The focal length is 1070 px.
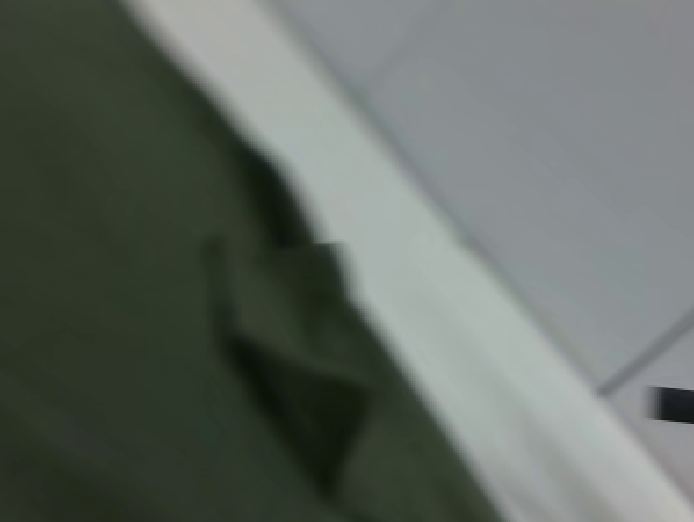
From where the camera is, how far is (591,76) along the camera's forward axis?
96.1cm

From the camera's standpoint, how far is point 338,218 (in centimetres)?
82.6

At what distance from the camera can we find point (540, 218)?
97.3 cm

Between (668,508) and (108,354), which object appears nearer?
(108,354)

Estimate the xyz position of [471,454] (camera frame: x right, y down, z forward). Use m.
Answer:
(0.075, 0.117, 0.650)

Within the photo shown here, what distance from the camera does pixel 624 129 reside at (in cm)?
94.1

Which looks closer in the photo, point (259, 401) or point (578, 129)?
point (259, 401)

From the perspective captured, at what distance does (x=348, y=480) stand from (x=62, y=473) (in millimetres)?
176

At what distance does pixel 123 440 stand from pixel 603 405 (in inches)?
24.02

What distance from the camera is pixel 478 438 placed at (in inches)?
26.85

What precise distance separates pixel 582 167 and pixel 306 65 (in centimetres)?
31.7

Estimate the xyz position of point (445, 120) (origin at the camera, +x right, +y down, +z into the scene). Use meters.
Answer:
(0.093, -0.134, 1.029)

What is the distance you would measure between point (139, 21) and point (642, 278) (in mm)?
467

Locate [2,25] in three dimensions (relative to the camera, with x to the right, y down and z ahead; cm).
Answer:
(-20.6, -14.1, 63.9)

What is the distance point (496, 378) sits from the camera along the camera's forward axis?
0.80m

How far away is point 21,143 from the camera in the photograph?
53.6 centimetres

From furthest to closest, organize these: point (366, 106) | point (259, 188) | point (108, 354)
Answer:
point (366, 106)
point (259, 188)
point (108, 354)

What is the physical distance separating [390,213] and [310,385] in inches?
16.34

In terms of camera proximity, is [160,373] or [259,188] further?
[259,188]

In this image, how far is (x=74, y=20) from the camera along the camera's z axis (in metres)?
0.74

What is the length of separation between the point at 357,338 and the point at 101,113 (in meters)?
0.20

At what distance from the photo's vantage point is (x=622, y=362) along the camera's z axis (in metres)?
0.93

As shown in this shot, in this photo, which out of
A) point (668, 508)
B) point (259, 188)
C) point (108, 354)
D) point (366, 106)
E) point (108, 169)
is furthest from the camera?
point (366, 106)
